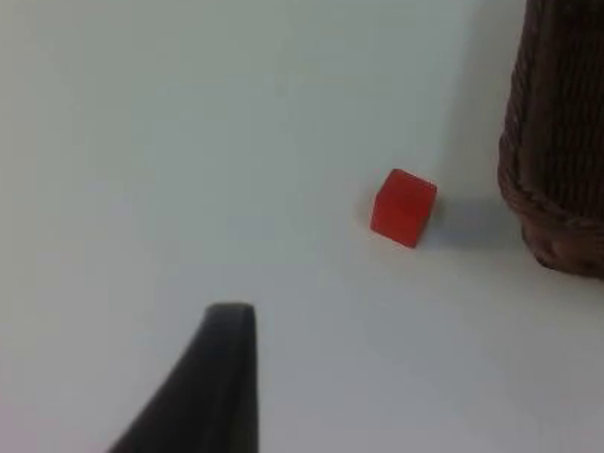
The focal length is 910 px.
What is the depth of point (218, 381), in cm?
12.5
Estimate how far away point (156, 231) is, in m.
0.53
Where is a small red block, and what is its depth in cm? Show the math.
Position in the image: (407, 197)
Edge pixels: (388, 238), (416, 176)
Size in pixels = √((416 - 388)² + (238 - 176)²) = 68 px
Real size ≈ 4.0 cm
Depth = focal length × real size / size in pixels = 910 × 4.0 / 68 = 53.5 cm
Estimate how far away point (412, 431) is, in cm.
45.0
